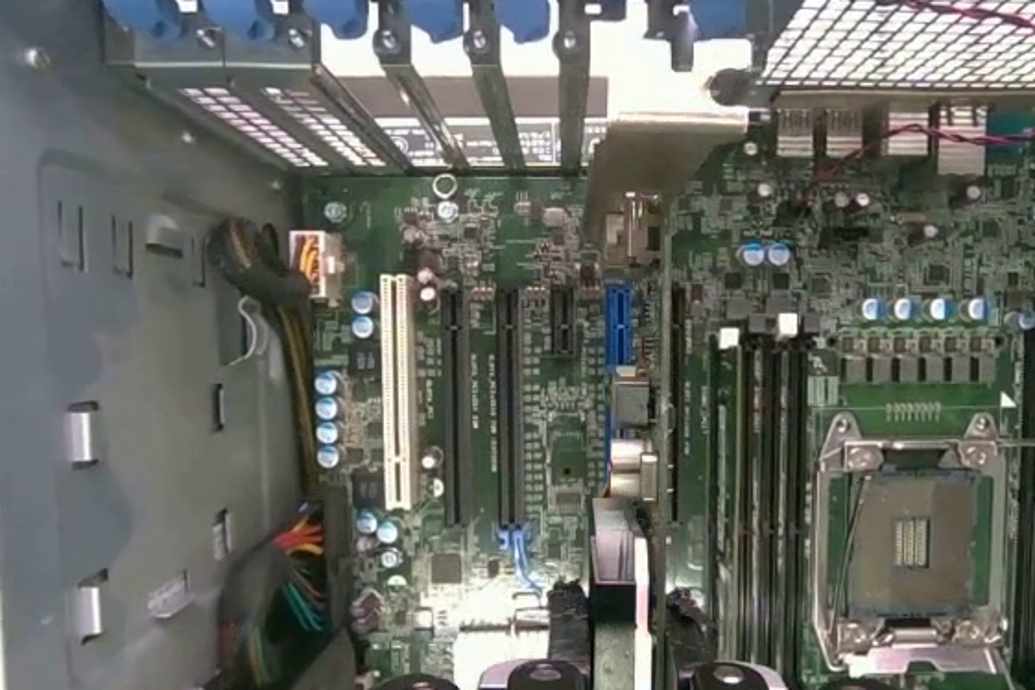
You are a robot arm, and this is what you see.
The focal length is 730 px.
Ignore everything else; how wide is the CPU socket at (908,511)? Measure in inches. I'd put it at 3.0 inches.
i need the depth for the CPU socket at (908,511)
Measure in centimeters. Maybe 28.3 centimeters.
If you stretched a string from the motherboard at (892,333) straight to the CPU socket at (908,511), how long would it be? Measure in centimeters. Roughly 7.0 centimeters in a straight line.
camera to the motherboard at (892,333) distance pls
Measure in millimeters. Approximately 279 millimeters.
